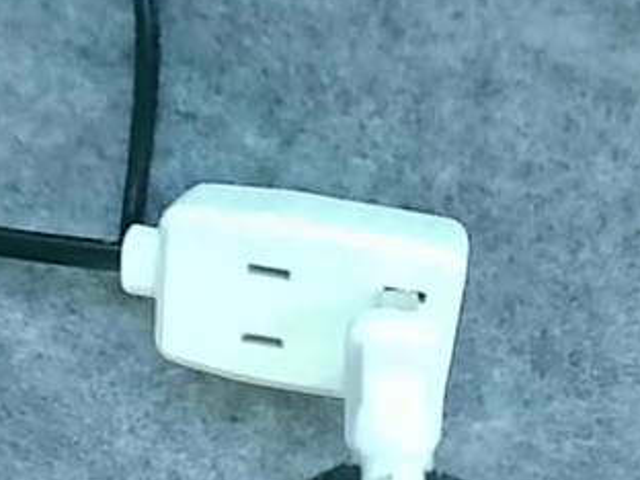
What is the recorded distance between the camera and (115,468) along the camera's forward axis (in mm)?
189

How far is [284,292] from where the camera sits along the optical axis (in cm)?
15.0

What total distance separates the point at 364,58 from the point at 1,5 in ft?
0.197

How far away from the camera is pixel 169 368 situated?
18.1 centimetres

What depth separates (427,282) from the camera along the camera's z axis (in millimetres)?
146

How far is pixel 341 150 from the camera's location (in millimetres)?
161

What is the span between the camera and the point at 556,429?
0.167 meters

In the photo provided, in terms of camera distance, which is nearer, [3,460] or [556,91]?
[556,91]

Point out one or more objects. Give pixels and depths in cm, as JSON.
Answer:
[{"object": "white two-prong plug", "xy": [394, 392], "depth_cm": 12.9}, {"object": "white outlet block", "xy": [296, 306], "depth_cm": 15.1}]

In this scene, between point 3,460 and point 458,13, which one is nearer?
point 458,13

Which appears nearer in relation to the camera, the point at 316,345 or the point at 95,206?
the point at 316,345

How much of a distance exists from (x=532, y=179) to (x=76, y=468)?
10.7 centimetres

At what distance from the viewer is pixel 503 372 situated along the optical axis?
0.547 feet

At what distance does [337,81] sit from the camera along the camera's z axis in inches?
6.21

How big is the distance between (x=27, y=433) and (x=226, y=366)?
57mm

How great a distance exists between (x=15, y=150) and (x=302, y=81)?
5.3cm

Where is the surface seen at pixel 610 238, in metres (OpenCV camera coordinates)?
(0.050, -0.001, 0.155)

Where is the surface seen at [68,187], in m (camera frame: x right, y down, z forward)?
(-0.043, -0.009, 0.173)
